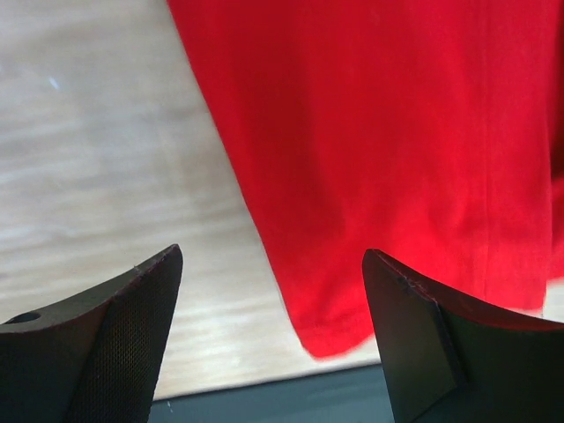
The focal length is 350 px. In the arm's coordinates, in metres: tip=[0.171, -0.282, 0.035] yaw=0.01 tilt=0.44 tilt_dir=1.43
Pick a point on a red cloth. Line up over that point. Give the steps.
Red cloth: pixel (389, 125)
Spot straight below the gripper: (272, 230)
Error right in the image ~ 0.052 m
Error up in the image ~ 0.050 m
Image right, in the arm's axes = (cos(yaw), sin(yaw)) = (cos(0.01), sin(0.01)) = (1.000, 0.010)
Image up, in the arm's axes = (-sin(yaw), cos(yaw)) = (-0.010, 1.000)
Move = error right * image right + error up * image up = 0.052 * (1.000, 0.010) + 0.050 * (-0.010, 1.000) = (0.051, 0.051) m
Goal = tip + move = (0.171, -0.282) + (0.051, 0.051) = (0.222, -0.231) m
Length of the move = sqrt(0.051**2 + 0.051**2) = 0.072 m
Lined up to begin with (within 0.02 m)? 0.072 >= 0.02, so no
